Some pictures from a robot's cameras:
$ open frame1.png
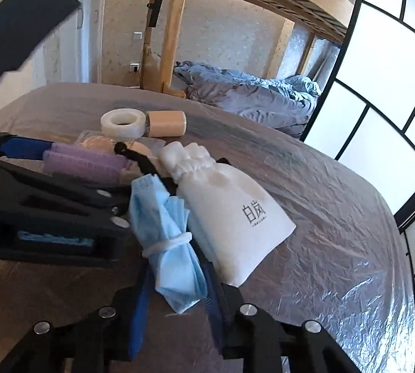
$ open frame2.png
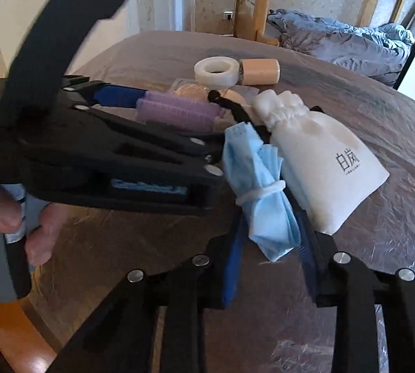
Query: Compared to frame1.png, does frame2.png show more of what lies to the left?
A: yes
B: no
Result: A
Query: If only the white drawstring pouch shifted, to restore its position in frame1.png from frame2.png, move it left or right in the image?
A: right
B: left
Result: B
